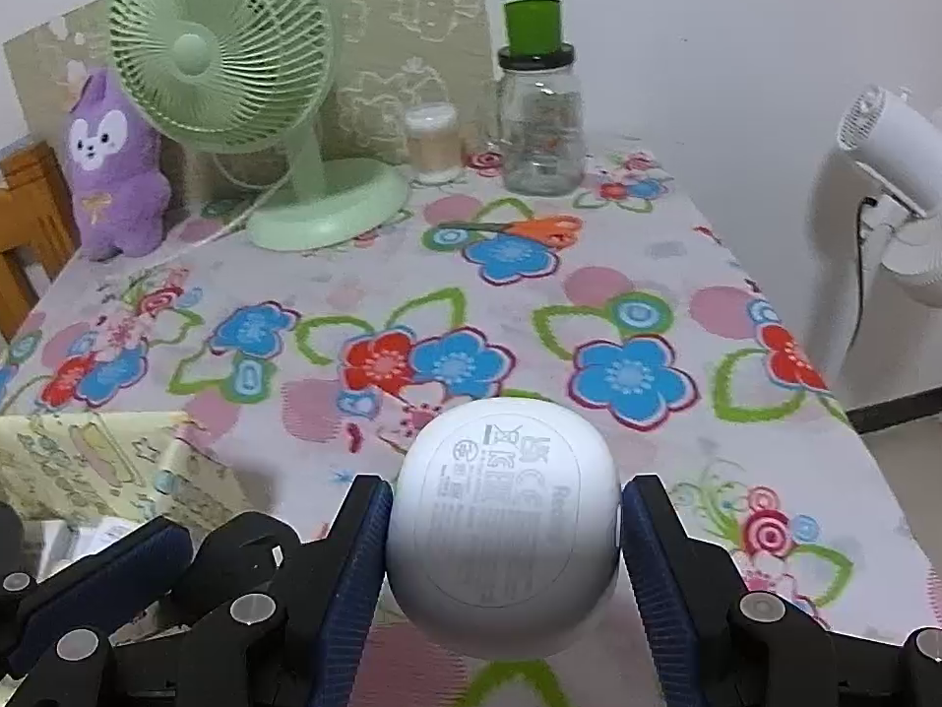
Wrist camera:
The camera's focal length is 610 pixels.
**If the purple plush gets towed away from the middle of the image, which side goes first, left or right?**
left

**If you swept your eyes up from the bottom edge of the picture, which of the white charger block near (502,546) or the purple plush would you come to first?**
the white charger block

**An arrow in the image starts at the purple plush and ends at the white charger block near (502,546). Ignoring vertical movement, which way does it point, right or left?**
right

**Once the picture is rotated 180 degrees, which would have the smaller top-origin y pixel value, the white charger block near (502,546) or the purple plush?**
the white charger block

